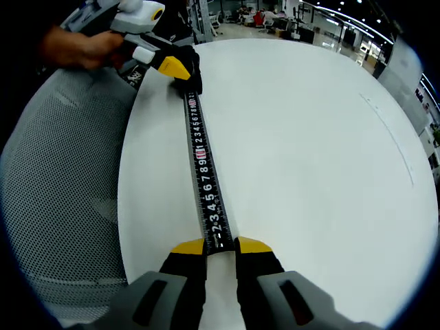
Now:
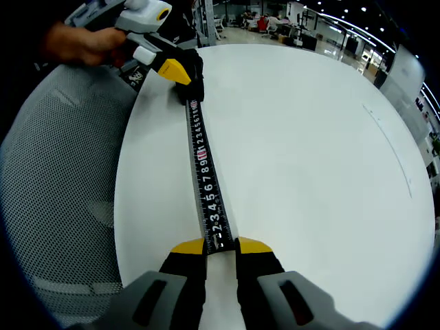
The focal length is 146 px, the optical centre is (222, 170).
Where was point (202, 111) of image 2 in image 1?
[201, 106]
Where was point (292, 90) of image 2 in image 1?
[290, 82]
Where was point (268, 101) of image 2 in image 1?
[266, 93]
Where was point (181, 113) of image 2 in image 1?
[180, 108]
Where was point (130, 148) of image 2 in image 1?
[132, 144]
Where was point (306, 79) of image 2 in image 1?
[304, 71]
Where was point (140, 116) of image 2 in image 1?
[140, 113]
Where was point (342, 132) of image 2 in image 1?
[341, 122]
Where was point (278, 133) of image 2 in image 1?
[277, 124]
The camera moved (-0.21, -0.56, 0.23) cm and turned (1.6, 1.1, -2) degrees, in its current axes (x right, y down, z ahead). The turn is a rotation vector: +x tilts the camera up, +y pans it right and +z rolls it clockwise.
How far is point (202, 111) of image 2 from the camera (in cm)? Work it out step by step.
In image 1: (201, 106)
Lens distortion: too large to triangulate
Depth ~ 21.1 cm
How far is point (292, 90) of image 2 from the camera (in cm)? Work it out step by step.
In image 1: (290, 82)
Lens distortion: too large to triangulate
Depth ~ 23.6 cm
